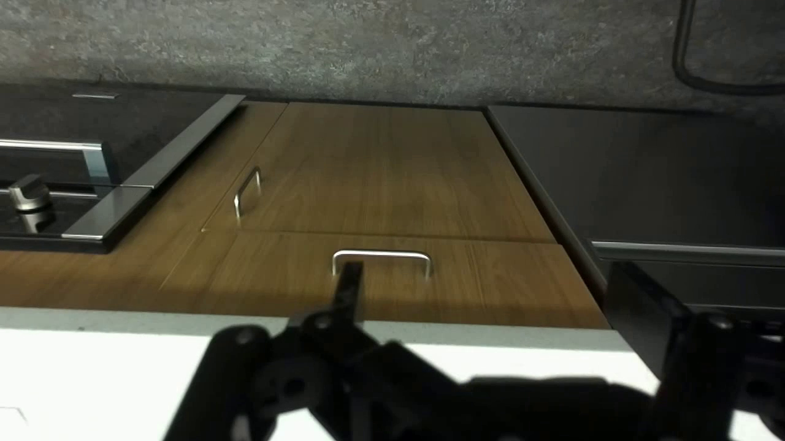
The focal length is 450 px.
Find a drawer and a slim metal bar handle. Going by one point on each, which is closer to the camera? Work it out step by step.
Drawer: at (249, 273), depth: about 48.4 cm
Slim metal bar handle: at (254, 173), depth: about 66.8 cm
Compare the depths: 48.4 < 66.8
Closer to the camera: drawer
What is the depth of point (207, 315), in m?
0.404
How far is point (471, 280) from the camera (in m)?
0.478
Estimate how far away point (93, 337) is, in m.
0.385
